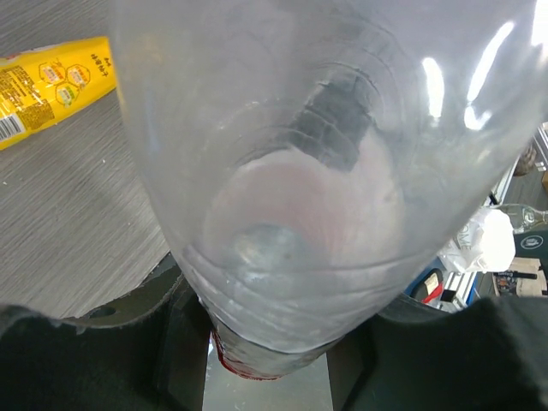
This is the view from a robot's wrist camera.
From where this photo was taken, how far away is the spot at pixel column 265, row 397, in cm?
About 47 cm
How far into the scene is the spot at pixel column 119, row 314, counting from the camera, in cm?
About 7 cm
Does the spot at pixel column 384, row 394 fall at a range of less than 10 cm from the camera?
Yes
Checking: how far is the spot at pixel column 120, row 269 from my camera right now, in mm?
About 386 mm
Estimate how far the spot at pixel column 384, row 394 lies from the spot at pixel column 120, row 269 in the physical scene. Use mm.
About 379 mm
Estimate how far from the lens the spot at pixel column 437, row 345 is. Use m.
About 0.05 m
